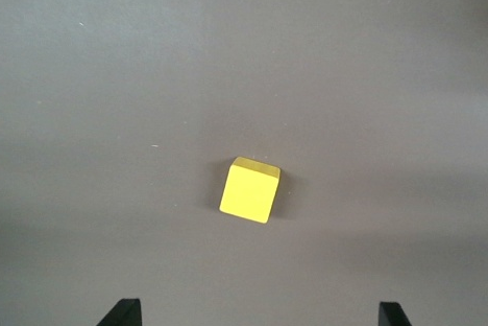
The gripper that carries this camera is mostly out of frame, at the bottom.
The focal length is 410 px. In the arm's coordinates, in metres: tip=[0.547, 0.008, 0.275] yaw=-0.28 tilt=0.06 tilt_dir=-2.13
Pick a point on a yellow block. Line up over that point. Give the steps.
Yellow block: pixel (251, 183)
Spot straight below the gripper: (280, 184)
Error right in the image ≈ -0.027 m
Error up in the image ≈ 0.001 m
Image right, in the arm's axes = (cos(yaw), sin(yaw)) = (cos(-0.28), sin(-0.28)) = (0.961, -0.276)
Image up, in the arm's axes = (-sin(yaw), cos(yaw)) = (0.276, 0.961)
Move = error right * image right + error up * image up = -0.027 * (0.961, -0.276) + 0.001 * (0.276, 0.961) = (-0.026, 0.008) m
Target = tip + move = (0.547, 0.008) + (-0.026, 0.008) = (0.521, 0.016) m
Length of the move = sqrt((-0.026)^2 + 0.008^2) = 0.027 m
Lined up before the move (within 0.02 m)? 0.027 >= 0.02, so no
